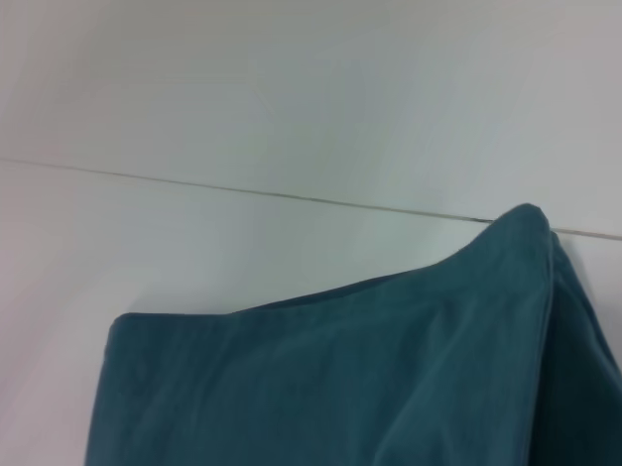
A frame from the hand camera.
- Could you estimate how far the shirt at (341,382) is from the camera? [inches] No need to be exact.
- Approximately 13 in
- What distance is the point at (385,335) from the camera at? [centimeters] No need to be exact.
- Approximately 33 cm
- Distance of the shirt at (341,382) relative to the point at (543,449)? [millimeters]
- Approximately 102 mm
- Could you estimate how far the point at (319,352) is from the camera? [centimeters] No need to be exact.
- Approximately 33 cm
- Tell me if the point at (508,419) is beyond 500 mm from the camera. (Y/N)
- N
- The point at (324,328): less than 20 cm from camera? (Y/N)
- N
